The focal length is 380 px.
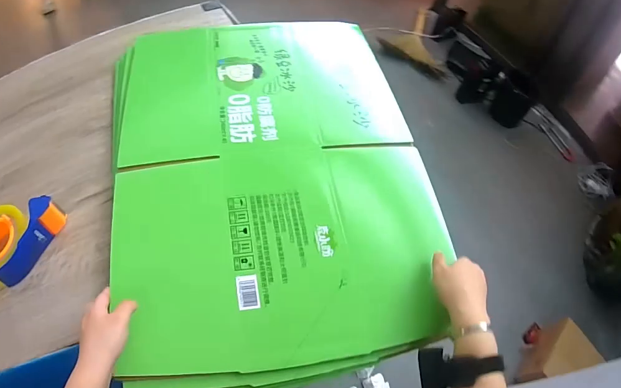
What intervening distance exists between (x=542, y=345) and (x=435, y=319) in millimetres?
1183

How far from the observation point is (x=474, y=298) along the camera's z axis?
0.408 m

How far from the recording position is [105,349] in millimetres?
322

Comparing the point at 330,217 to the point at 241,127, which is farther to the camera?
the point at 241,127

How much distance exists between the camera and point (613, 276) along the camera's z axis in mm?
1477

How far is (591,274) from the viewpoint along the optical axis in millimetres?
1632

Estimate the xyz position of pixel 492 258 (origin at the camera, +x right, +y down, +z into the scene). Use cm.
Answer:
(87.9, 28.4, 166.6)

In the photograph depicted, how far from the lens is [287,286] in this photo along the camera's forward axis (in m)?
0.467

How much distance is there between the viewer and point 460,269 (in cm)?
44.4

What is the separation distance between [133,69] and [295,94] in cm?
31.3

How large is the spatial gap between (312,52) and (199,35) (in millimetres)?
236

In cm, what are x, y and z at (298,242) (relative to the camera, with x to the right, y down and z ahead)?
(-1.6, 6.4, 50.0)

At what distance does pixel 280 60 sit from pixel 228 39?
4.91 inches

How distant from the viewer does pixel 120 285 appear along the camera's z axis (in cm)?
42.7

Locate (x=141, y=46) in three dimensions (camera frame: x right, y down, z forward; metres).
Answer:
(-0.337, -0.315, 0.691)

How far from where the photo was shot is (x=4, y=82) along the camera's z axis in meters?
0.656

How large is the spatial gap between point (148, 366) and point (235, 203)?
9.60 inches

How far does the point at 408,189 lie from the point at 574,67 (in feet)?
8.339

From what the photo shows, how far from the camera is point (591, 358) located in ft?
3.773
